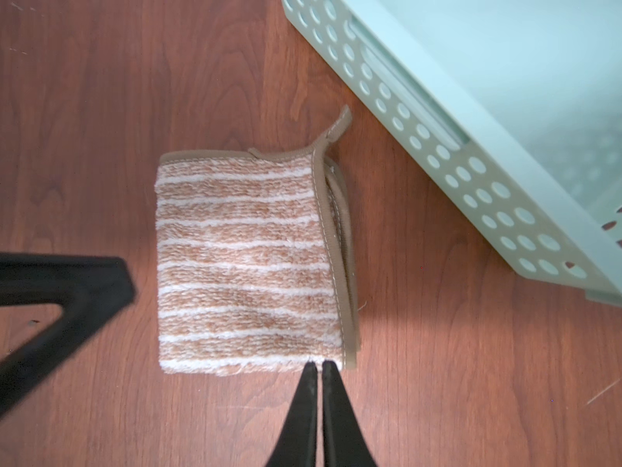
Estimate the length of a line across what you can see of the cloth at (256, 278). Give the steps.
Real span ≈ 13.2 cm
Endpoints: (252, 148), (259, 371)
Apparent span = √((259 - 252)² + (371 - 148)²) = 223 px
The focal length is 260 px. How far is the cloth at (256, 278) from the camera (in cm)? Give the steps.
Depth = focal length · real span / apparent span = 260 · 13.2 / 223 = 15.4 cm
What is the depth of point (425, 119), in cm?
11.8
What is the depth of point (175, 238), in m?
0.168
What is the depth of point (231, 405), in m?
0.171
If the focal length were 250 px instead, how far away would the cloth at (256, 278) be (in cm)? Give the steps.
Depth = focal length · real span / apparent span = 250 · 13.2 / 223 = 14.8 cm
